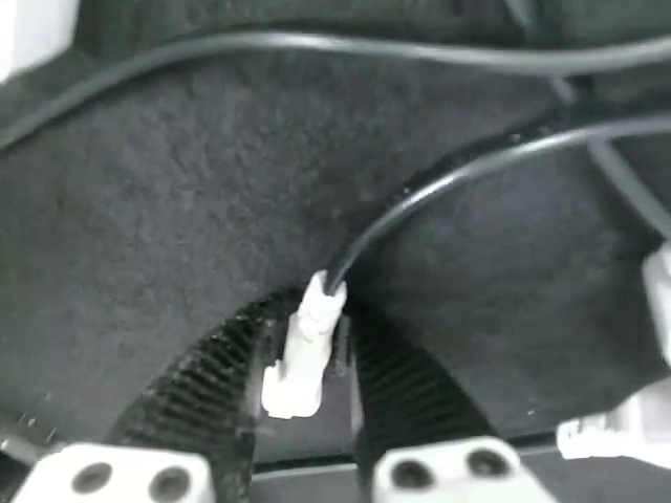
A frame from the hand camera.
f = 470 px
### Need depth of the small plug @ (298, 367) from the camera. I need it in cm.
Approximately 12.1 cm

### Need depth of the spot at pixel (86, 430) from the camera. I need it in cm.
Approximately 19.5 cm

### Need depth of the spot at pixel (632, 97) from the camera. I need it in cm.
Approximately 8.1 cm

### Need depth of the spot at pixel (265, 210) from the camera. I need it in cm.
Approximately 10.9 cm

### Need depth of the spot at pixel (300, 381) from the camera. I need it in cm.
Approximately 12.3 cm

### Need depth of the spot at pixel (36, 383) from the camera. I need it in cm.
Approximately 17.6 cm

